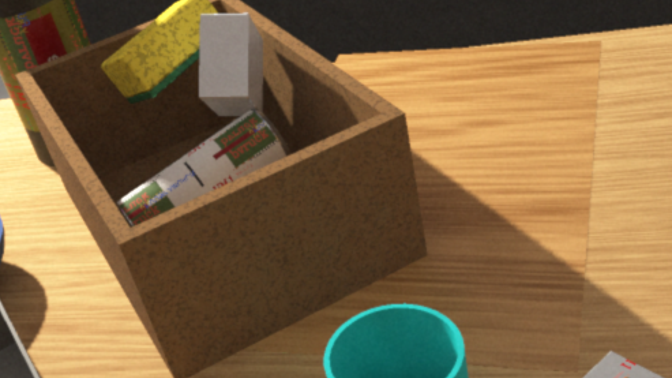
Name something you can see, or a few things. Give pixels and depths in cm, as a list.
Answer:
- sponge (160,51): 70.6 cm

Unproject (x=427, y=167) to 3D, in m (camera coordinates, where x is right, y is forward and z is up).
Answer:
(0.074, 0.745, 0.018)

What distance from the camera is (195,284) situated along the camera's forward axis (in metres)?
0.564

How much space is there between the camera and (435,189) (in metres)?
0.718

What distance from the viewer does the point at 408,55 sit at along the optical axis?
2.987ft

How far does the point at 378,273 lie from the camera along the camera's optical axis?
638mm

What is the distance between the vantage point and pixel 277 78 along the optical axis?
2.474 feet

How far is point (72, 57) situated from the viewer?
76.1 centimetres

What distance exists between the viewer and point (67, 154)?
62.5cm

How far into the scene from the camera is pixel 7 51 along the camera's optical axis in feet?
2.590
